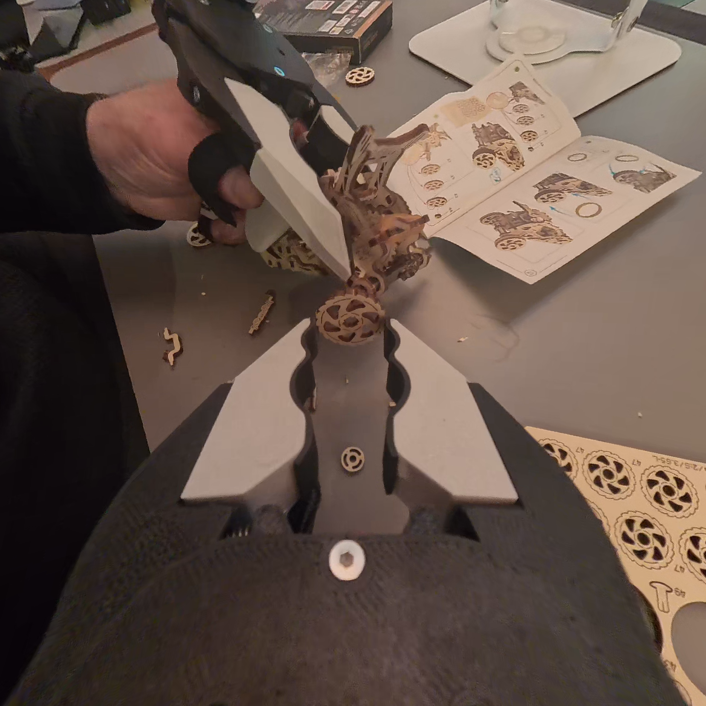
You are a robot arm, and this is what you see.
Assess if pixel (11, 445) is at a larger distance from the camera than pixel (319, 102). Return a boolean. False
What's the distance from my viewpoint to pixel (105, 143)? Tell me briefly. The camera is 17.8 cm from pixel (105, 143).
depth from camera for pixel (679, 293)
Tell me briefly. About 18.6 cm.
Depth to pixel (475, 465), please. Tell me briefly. 6.9 cm or so.
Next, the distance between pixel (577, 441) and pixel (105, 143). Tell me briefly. Estimated: 31.2 cm.
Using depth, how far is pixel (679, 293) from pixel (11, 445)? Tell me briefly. About 37.6 cm.
